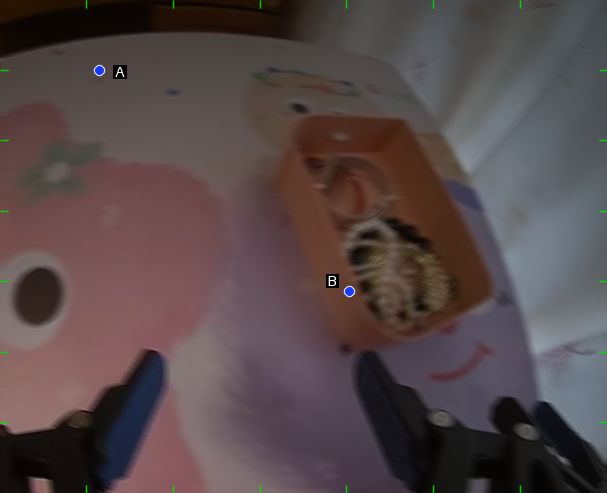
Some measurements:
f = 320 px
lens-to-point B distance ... 7.5 inches.
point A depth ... 10.4 inches.
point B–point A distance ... 13.5 inches.
